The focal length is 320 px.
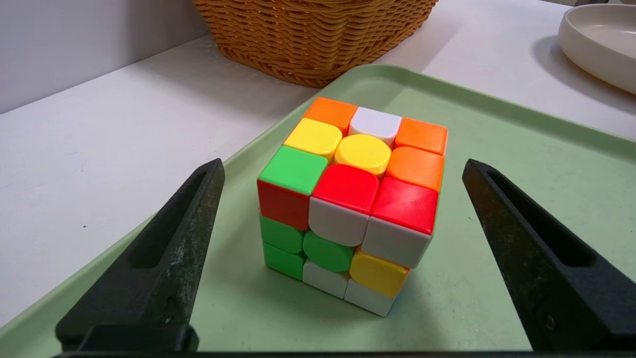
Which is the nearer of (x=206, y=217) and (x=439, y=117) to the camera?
(x=206, y=217)

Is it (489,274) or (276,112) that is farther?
(276,112)

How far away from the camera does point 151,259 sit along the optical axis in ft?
0.26

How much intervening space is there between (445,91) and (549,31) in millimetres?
259

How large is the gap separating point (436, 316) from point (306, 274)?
0.185 feet

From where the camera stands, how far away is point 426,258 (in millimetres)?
151

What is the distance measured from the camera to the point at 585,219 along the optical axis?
0.562 feet

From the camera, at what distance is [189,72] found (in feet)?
0.91

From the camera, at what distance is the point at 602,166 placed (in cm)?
20.2

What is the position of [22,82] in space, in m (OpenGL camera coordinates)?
(-0.201, 0.064, -0.218)

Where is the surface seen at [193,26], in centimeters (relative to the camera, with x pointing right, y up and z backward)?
(-12.1, 14.9, -31.5)

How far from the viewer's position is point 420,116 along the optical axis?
0.766ft

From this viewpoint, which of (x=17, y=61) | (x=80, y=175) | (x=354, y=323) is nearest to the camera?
(x=354, y=323)

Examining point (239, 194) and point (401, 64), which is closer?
point (239, 194)

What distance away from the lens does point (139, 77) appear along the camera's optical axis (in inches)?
10.45

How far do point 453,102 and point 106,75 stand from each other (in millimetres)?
280

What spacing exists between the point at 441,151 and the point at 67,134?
22.7cm

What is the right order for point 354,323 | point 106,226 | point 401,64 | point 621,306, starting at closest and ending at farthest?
point 621,306
point 354,323
point 106,226
point 401,64

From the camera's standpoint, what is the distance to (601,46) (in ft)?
0.87

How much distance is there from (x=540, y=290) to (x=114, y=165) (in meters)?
0.21

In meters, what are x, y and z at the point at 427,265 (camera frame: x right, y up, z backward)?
(0.052, -0.041, -0.148)

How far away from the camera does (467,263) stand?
0.15 m

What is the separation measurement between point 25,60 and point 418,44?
0.33 meters
